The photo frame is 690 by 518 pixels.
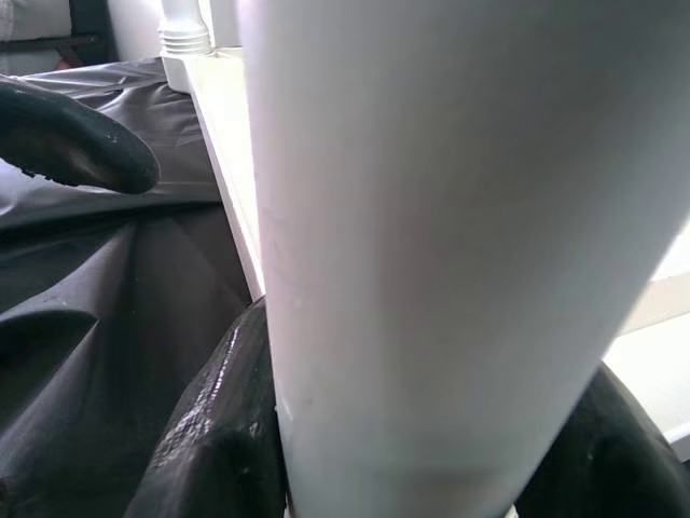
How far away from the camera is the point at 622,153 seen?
44mm

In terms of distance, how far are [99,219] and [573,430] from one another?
0.232 meters

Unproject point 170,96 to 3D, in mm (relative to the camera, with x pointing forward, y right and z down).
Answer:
(423, -169, -148)

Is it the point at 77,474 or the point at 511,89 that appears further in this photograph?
the point at 77,474

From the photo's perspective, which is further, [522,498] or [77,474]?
[77,474]

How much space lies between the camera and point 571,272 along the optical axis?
50 mm

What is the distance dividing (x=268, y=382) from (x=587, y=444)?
0.146ft

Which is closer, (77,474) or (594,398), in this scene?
(594,398)

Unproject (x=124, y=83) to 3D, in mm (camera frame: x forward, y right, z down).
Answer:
(448, -226, -171)

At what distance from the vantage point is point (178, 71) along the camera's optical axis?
419 mm

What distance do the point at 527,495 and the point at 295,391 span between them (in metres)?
0.037

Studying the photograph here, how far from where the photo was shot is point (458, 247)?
0.048 metres

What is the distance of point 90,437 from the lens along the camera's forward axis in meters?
0.110

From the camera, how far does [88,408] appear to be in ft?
0.382

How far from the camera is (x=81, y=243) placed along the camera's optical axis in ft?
0.688

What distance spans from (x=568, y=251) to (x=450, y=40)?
26 millimetres

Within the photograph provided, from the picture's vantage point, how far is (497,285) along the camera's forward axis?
50 mm

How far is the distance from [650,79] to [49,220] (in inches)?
9.79

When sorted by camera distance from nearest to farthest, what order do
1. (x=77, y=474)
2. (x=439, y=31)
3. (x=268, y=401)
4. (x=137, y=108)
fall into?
(x=439, y=31), (x=268, y=401), (x=77, y=474), (x=137, y=108)

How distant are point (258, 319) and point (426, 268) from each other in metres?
0.033

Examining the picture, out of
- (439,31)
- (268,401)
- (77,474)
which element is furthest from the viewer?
(77,474)

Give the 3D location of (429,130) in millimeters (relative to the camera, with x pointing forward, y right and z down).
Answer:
(44, 8, -12)

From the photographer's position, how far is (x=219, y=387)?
0.203 feet
